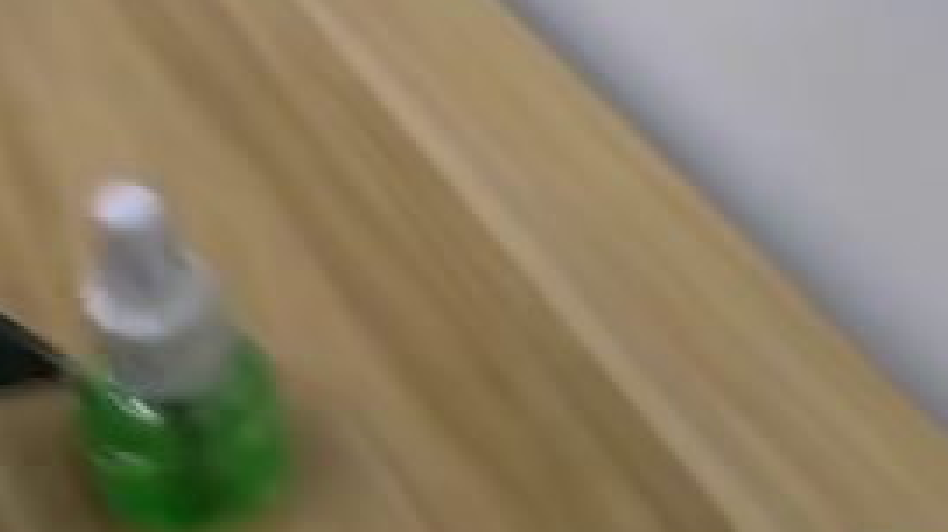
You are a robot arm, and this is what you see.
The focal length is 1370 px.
[request] For this image, determine the depth of the small green bottle. A rough figure will do.
[reply] Approximately 0.32 m.
[request] Determine whether the small green bottle is narrower than 0.02 m.
[reply] No.
